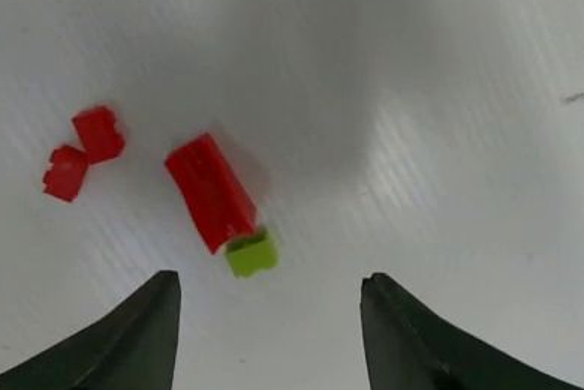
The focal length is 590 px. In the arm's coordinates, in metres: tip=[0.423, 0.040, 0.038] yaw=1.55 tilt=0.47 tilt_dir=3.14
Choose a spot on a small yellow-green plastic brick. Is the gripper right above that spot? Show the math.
Small yellow-green plastic brick: at (250, 255)
Spot straight below the gripper: (271, 205)
Gap right in the image ≈ -0.007 m
Gap up in the image ≈ -0.016 m
Image right, in the arm's axes = (cos(yaw), sin(yaw)) = (cos(1.55), sin(1.55)) = (0.021, 1.000)
Image up, in the arm's axes = (-sin(yaw), cos(yaw)) = (-1.000, 0.021)
Move = gap right × image right + gap up × image up = -0.007 × (0.021, 1.000) + (-0.016) × (-1.000, 0.021) = (0.016, -0.007) m
Goal = tip + move = (0.423, 0.040) + (0.016, -0.007) = (0.439, 0.033) m
Length of the move = √(0.016² + (-0.007)²) = 0.017 m
Lined up (within 0.02 m)? 0.017 < 0.02, so yes
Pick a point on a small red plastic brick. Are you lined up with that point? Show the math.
Small red plastic brick: at (220, 206)
Spot straight below the gripper: (271, 205)
Gap right in the image ≈ -0.016 m
Gap up in the image ≈ 0.004 m
Image right, in the arm's axes = (cos(yaw), sin(yaw)) = (cos(1.55), sin(1.55)) = (0.021, 1.000)
Image up, in the arm's axes = (-sin(yaw), cos(yaw)) = (-1.000, 0.021)
Move = gap right × image right + gap up × image up = -0.016 × (0.021, 1.000) + 0.004 × (-1.000, 0.021) = (-0.004, -0.016) m
Goal = tip + move = (0.423, 0.040) + (-0.004, -0.016) = (0.419, 0.024) m
Length of the move = √((-0.004)² + (-0.016)²) = 0.016 m
Lined up (within 0.02 m)? 0.016 < 0.02, so yes
